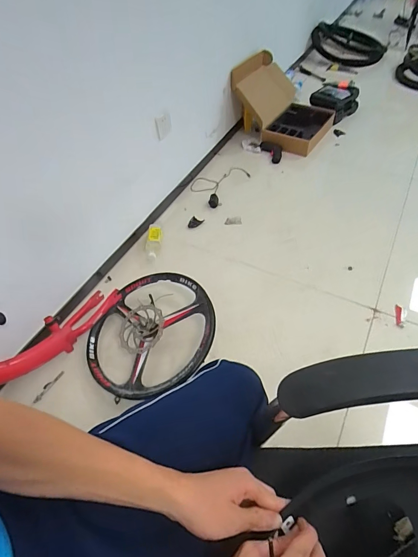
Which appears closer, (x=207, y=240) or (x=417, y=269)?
(x=417, y=269)

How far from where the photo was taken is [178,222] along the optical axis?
4.692ft

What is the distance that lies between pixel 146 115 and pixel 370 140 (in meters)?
1.257

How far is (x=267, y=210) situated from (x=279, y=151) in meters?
0.418

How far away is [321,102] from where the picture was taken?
1856 millimetres

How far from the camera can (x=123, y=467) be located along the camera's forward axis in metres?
0.343

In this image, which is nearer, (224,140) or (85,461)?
(85,461)

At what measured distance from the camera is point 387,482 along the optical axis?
13.57 inches

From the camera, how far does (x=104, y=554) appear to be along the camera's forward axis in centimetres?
36.1

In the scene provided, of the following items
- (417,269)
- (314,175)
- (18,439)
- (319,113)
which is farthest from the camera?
(319,113)

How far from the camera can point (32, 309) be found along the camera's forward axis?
0.967 metres

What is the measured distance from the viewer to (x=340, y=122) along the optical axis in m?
1.865

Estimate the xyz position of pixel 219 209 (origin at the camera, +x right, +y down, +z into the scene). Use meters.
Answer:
(0.045, -0.307, 1.495)

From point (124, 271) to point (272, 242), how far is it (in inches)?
23.17

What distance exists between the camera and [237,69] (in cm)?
170.2

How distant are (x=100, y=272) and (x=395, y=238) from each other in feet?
3.622

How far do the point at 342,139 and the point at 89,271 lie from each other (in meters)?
1.475

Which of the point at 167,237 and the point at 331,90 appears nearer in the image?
the point at 167,237

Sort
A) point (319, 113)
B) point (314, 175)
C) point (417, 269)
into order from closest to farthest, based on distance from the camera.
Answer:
point (417, 269)
point (314, 175)
point (319, 113)

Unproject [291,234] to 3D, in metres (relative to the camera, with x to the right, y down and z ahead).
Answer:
(0.327, -0.176, 1.336)

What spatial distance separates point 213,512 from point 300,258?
1.020 metres

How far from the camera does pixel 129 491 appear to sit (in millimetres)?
339

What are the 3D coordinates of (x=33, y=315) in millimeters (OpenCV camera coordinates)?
(-515, 109, 987)
